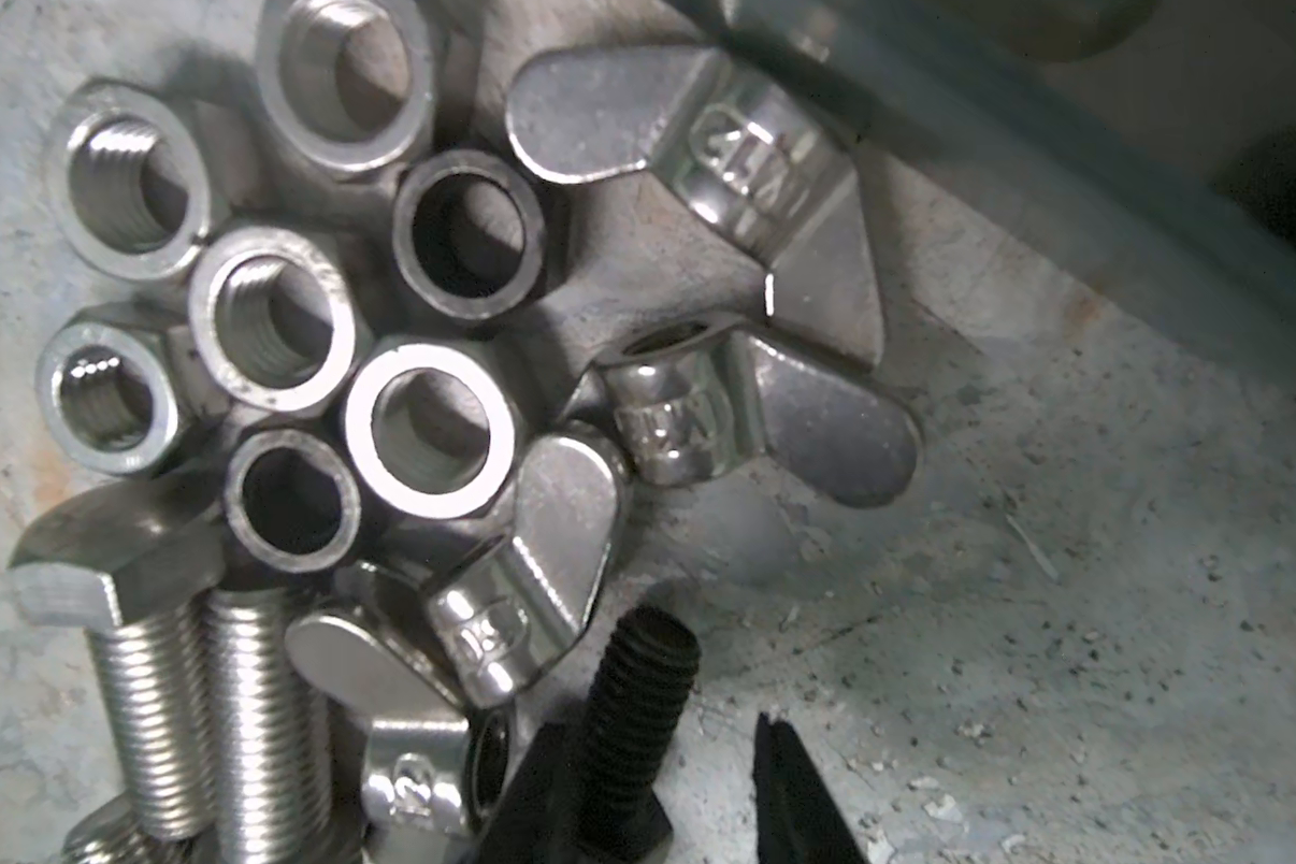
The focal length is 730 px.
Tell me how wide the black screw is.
1.2 cm
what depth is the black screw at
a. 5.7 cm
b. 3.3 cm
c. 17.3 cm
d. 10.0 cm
d. 10.0 cm
